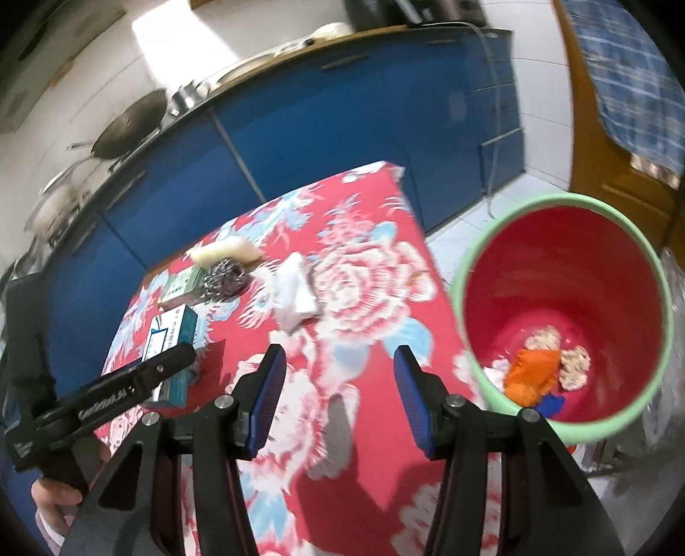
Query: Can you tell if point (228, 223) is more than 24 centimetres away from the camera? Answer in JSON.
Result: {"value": true}
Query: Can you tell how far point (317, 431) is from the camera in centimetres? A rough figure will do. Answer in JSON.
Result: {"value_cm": 15}
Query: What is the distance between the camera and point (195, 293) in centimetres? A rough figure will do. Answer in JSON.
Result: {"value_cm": 30}
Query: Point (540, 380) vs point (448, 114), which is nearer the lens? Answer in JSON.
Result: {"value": "point (540, 380)"}
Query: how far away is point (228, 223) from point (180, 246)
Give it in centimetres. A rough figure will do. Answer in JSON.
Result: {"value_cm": 28}
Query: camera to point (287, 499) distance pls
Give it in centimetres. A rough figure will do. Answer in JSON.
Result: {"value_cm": 13}
